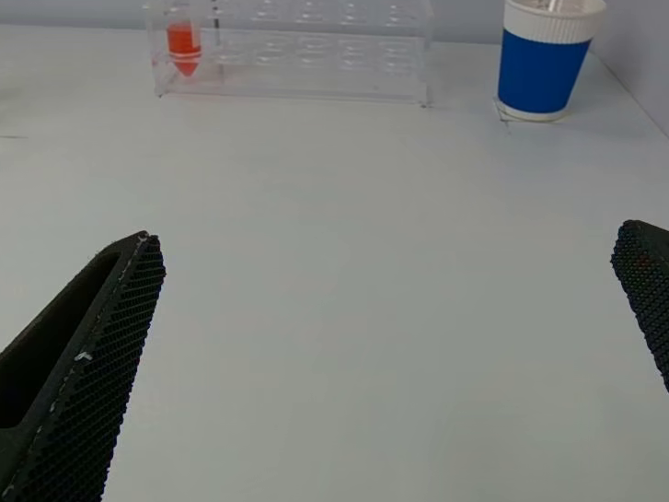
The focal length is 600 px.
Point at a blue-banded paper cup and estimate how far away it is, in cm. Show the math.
Position in the image: (547, 35)
Edges: (545, 120), (554, 12)
Span in pixels = sqrt((554 - 545)^2 + (120 - 12)^2) = 108 px
Real span ≈ 8.9 cm
Distance = focal length * real span / span in pixels = 600 * 8.9 / 108 = 49.4 cm
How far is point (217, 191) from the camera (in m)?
0.401
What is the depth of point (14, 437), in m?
0.075
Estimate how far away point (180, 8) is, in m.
0.538
